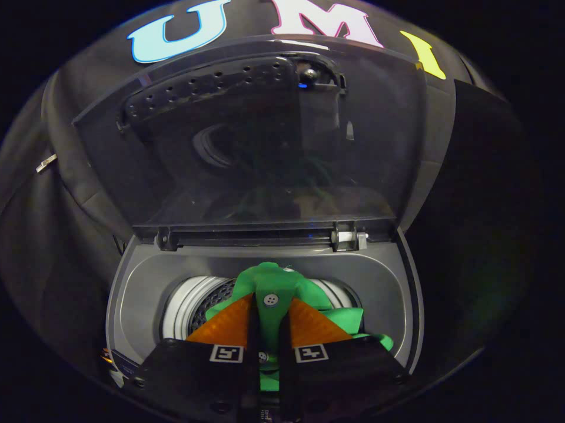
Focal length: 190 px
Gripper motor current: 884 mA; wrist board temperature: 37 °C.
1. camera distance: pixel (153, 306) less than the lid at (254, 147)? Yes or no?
No
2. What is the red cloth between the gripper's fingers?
The cloth is green, not red.
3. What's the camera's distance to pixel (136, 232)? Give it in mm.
244 millimeters
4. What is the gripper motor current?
The gripper motor current is 884 mA.
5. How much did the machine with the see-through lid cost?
Can't tell from the photo.
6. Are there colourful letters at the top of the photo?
Yes, there are.
